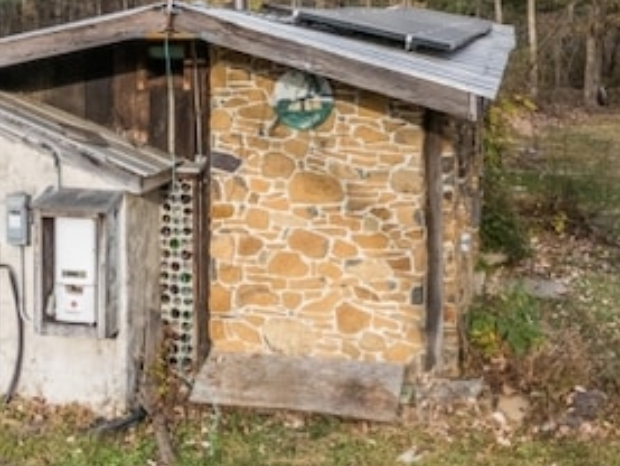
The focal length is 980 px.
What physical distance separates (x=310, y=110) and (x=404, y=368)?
2.23 m

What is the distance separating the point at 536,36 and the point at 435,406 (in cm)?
2121

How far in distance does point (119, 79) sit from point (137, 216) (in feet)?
4.76

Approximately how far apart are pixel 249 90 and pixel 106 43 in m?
1.28

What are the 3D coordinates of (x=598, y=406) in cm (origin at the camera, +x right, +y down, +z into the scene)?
(216, 130, 784)

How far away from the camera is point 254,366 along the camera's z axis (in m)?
8.16

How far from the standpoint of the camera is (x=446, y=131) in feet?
26.3

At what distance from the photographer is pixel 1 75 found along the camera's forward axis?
841 centimetres

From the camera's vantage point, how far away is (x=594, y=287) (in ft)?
37.3

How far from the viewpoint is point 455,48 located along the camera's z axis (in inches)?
360

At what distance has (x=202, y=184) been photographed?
8.35 m

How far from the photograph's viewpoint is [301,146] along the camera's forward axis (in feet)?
26.8

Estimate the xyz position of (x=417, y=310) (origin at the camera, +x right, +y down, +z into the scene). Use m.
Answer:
(0.85, 0.62, 8.17)

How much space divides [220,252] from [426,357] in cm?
192

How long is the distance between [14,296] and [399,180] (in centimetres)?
323

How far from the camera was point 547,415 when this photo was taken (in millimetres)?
7763

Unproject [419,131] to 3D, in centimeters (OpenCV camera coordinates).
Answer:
(86, -82, 793)

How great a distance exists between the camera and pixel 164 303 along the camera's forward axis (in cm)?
835
